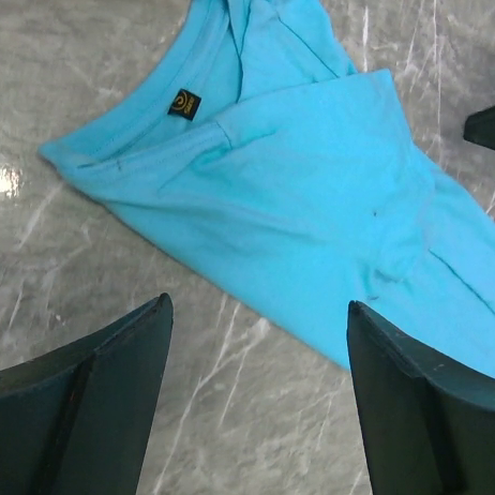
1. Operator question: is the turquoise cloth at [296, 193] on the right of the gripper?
yep
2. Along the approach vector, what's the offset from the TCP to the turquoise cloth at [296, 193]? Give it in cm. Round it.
Approx. 16 centimetres.
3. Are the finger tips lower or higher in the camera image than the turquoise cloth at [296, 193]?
Lower.
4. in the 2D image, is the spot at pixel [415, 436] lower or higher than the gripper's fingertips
Lower.
